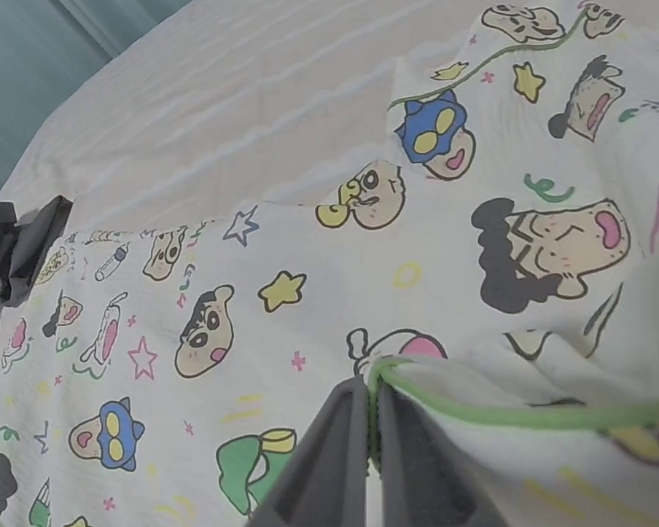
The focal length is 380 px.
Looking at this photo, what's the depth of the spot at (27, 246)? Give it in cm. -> 38.7 cm
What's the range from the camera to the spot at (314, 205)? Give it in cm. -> 18.3 cm
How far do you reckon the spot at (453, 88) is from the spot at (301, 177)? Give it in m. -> 0.101 m
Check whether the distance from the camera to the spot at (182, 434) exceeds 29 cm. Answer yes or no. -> no
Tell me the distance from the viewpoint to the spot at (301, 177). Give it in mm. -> 221 mm
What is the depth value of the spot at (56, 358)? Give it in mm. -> 256 mm
